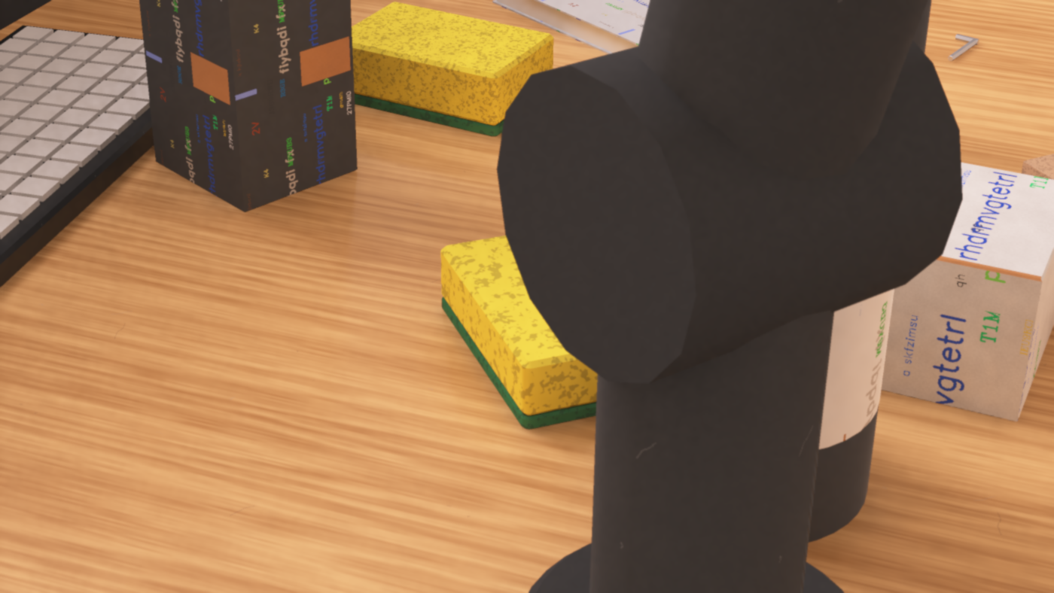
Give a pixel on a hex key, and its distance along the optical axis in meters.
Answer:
(964, 47), 1.023 meters

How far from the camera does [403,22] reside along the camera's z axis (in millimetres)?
962

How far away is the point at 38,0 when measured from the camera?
1140mm

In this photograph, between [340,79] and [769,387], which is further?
[340,79]

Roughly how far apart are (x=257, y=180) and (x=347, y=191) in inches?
1.84

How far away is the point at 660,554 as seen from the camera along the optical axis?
488 millimetres

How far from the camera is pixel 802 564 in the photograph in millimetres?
505

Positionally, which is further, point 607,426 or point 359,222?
point 359,222

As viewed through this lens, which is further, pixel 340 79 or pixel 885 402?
pixel 340 79

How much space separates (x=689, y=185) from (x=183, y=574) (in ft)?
0.923

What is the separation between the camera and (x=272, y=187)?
848 mm

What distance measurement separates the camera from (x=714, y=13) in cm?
39.9

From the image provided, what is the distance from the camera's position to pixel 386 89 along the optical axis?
936mm

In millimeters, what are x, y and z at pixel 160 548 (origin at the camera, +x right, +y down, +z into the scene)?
(-128, 88, 621)

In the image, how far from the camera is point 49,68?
946 mm

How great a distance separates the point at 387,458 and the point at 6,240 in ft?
0.750

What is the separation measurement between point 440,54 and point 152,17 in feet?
0.510

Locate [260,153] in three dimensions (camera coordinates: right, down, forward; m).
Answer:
(-0.125, -0.067, 0.834)
